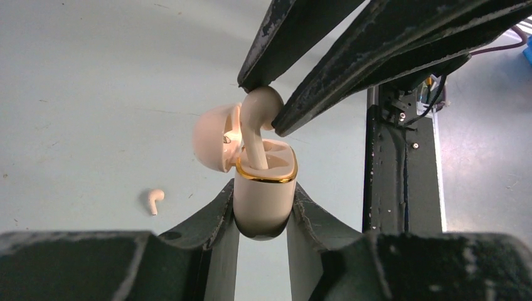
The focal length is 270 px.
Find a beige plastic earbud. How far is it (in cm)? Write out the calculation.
Pixel: (255, 122)
Edge pixels: (248, 161), (266, 86)
Size in the image = sqrt((266 - 248)^2 + (161 - 86)^2) = 77 px
True size ≈ 2.6 cm
Distance from the camera = focal length * true size / size in the image = 270 * 2.6 / 77 = 9.1 cm
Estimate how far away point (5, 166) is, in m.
0.318
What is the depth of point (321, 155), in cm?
41.5
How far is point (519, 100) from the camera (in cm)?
56.6
